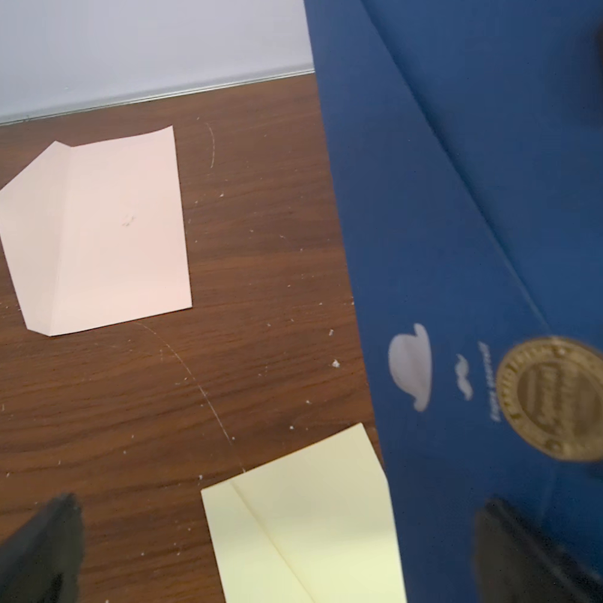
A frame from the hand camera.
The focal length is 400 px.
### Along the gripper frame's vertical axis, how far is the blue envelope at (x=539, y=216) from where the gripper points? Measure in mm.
up by 63 mm

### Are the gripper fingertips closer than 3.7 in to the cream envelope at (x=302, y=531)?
no

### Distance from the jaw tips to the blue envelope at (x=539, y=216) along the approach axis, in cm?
1.0 cm

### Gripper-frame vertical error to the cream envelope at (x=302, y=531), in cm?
down by 14.5 cm

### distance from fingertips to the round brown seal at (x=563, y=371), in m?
0.067 m

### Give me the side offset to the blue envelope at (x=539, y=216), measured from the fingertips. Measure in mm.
right by 50 mm

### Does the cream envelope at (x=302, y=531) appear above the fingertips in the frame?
no

